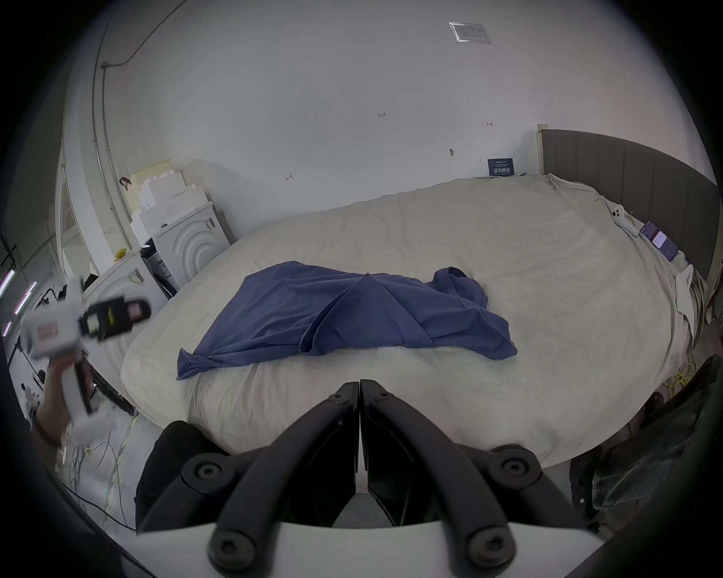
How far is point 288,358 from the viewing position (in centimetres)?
33.5

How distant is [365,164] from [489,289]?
1069mm

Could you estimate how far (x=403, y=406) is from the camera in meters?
0.077

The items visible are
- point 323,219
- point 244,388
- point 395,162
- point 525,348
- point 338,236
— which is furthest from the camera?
point 395,162

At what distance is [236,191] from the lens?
125.1cm

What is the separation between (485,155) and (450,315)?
1.239 metres

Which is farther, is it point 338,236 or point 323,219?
point 323,219

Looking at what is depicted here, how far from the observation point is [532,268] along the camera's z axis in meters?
0.340

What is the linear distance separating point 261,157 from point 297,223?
1.900 feet

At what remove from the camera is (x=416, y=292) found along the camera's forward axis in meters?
0.303

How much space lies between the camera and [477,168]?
1.014 m

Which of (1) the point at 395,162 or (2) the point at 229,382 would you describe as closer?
(2) the point at 229,382

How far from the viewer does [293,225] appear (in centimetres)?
106.3

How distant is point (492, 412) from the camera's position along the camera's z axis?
0.612 feet

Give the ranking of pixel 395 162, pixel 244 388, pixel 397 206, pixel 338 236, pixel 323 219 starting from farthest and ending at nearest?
pixel 395 162 > pixel 323 219 > pixel 397 206 > pixel 338 236 > pixel 244 388

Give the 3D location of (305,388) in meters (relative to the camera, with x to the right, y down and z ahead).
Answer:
(-0.082, 0.144, 0.282)

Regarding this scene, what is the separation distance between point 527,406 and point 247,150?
1.660m

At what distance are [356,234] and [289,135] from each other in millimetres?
909

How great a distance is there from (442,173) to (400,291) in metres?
1.093

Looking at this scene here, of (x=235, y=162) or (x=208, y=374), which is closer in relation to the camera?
(x=208, y=374)

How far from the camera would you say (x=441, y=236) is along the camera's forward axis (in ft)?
1.731

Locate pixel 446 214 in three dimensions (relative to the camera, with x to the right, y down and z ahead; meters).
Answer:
(0.280, -0.248, 0.645)

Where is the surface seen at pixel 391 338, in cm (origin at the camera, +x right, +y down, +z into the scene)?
(4.0, 6.8, 28.8)
